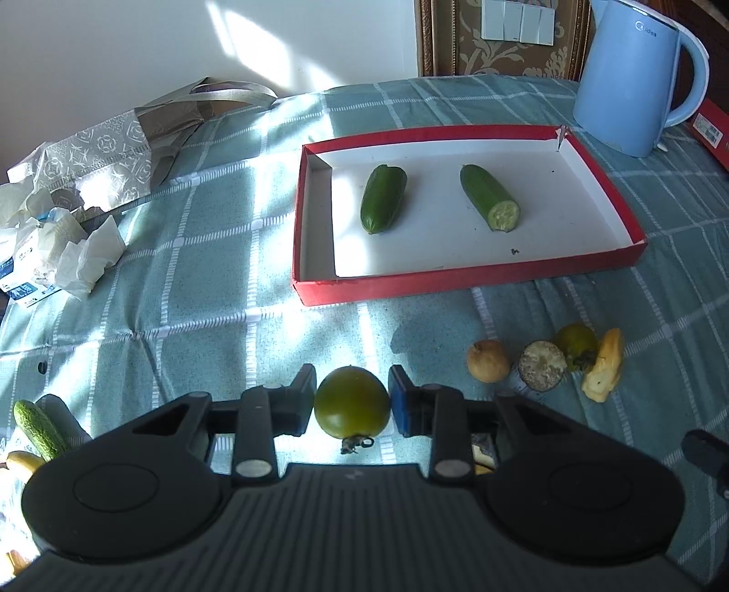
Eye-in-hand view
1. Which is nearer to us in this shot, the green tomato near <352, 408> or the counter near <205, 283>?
green tomato
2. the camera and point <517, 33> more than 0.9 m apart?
no
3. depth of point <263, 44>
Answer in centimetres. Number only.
52.8
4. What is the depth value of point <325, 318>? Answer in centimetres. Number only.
25.8
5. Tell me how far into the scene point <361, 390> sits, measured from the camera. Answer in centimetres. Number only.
13.3
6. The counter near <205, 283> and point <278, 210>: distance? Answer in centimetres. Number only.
10.3
